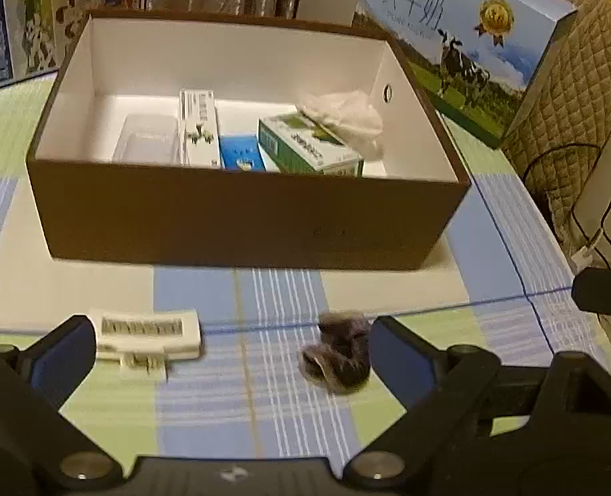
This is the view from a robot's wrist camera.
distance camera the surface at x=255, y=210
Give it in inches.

14.5 inches

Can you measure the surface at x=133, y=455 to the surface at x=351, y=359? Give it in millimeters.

175 millimeters

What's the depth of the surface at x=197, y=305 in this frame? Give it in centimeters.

39.9 centimeters

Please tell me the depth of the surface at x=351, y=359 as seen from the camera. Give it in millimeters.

374 millimeters

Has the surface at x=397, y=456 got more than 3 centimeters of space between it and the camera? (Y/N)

Y

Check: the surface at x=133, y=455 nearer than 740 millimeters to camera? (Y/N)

Y

